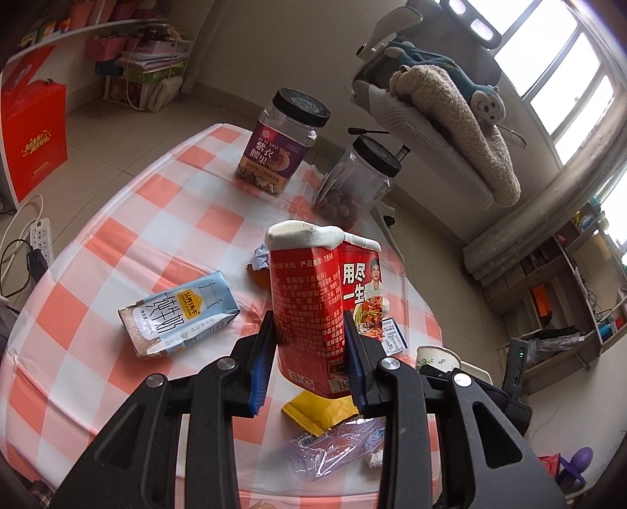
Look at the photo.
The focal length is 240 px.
The camera is separated from the point at (285, 177) by 387 mm.
The camera is separated from the point at (197, 214) by 313 mm.
The camera is separated from the point at (510, 269) by 1250 mm.
The camera is separated from the point at (486, 186) by 514 mm.
The camera is separated from the point at (472, 236) by 1449 mm.
The camera is separated from the point at (500, 292) by 1292 mm.
